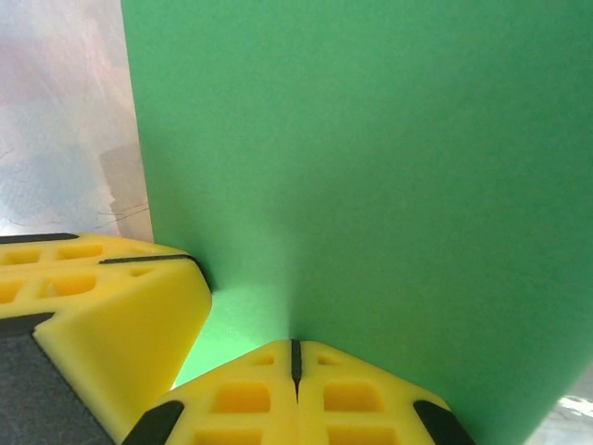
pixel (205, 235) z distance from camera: 8.9 cm.
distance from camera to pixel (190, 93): 7.2 cm.
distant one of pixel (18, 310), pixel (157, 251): Pixel (157, 251).
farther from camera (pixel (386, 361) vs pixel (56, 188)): Pixel (56, 188).
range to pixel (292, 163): 6.9 cm.
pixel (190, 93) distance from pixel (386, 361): 6.8 cm.
